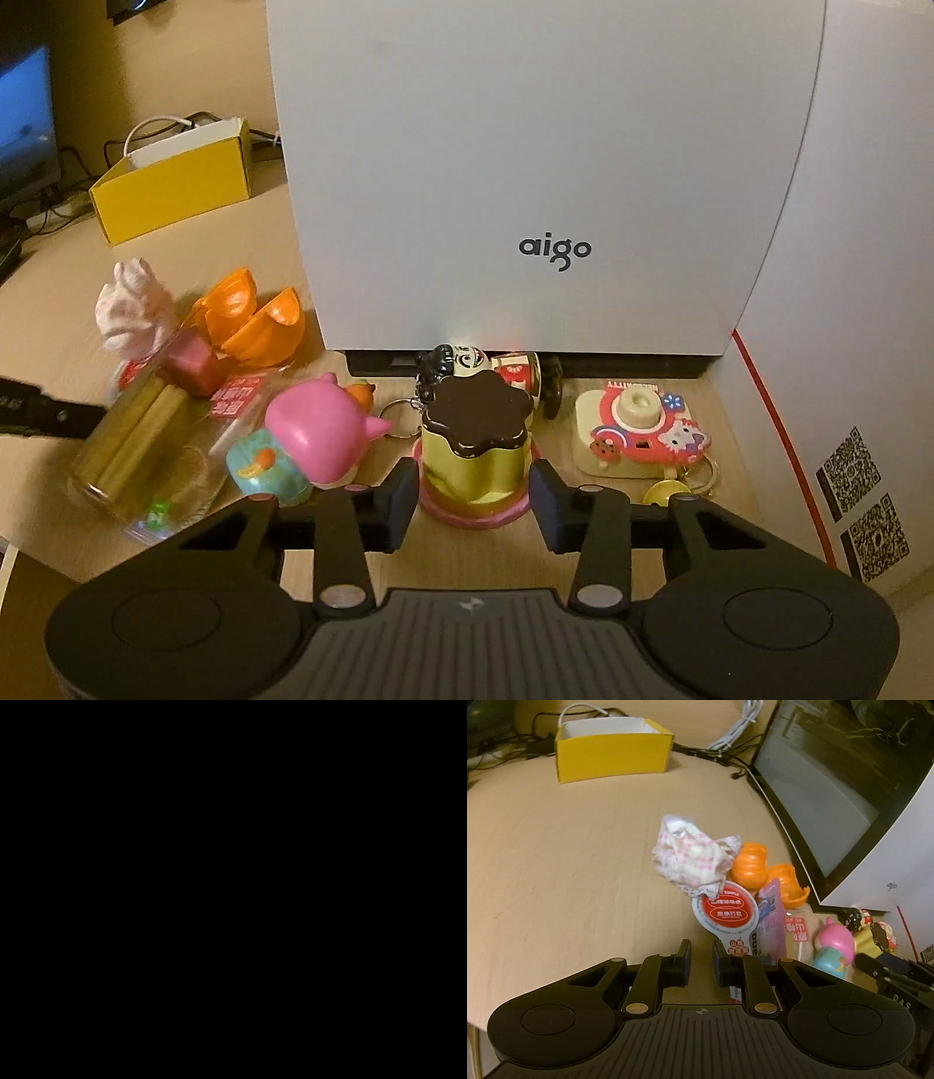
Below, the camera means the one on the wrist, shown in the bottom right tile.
Along the camera's viewing axis, the desk at (554, 875) is 7in out.
Comparing the pink checked cloth at (691, 854) with the yellow box at (612, 749), the nearer to the camera is the pink checked cloth.
In the real scene, the yellow box at (612, 749) and the desk at (554, 875) are separated by 9in, point to point.
In this image, the depth of the red-and-white tag at (726, 910) is roughly 8in.
Between the surface at (558, 778) and the surface at (702, 943), the object deeper in the scene is the surface at (558, 778).
